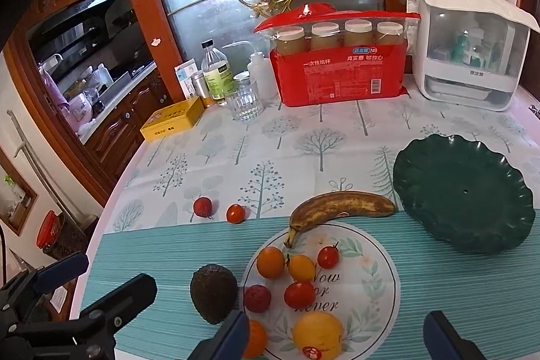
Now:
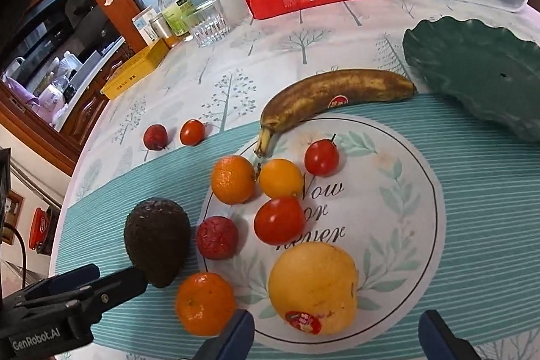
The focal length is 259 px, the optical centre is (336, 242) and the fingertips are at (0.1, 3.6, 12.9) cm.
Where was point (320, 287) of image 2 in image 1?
[323, 335]
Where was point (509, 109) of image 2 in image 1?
[462, 222]
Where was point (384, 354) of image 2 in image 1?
out of view
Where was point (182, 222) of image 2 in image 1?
[233, 284]
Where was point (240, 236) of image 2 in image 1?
[272, 299]
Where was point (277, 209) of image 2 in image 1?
[299, 288]
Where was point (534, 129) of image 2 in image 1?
[475, 240]
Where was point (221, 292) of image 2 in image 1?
[258, 332]
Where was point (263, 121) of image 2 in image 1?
[291, 223]
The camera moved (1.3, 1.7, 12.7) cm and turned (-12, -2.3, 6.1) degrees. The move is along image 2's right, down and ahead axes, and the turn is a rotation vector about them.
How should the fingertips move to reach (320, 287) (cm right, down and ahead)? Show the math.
Match in image 1: (323, 335)
Lens distortion: too large to triangulate
Depth ≈ 13.1 cm
Right of the camera = (x − centre x) × depth / focal length = (320 − 336) × 13.1 / 259 = -0.8 cm
Down from the camera = (y − centre y) × depth / focal length = (287 − 242) × 13.1 / 259 = 2.3 cm
From the fingertips = (right, down, depth) − fingertips = (-0.8, 2.3, 13.1) − (0.1, 3.6, 12.9) = (-0.9, -1.3, 0.2) cm
Would the fingertips close on that exact spot? maybe
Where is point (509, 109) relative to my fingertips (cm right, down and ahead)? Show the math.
Match in image 1: (462, 222)
Lens distortion: too large to triangulate
Depth ≈ 18.9 cm
Right of the camera ≈ 17.2 cm
Down from the camera ≈ -13.3 cm
From the fingertips = (right, down, depth) − fingertips = (17.2, -13.3, 18.9) − (0.1, 3.6, 12.9) = (17.1, -16.9, 6.0) cm
Would the fingertips close on that exact spot? no
